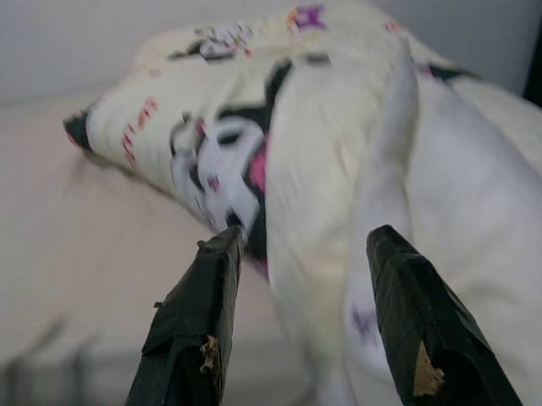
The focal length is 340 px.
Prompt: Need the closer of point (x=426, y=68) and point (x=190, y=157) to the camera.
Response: Of point (x=426, y=68) and point (x=190, y=157), the lower depth value goes to point (x=190, y=157).

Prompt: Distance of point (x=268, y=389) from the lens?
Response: Point (x=268, y=389) has a depth from the camera of 10.9 inches.

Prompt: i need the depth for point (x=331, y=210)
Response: In this image, the depth of point (x=331, y=210) is roughly 7.2 inches.

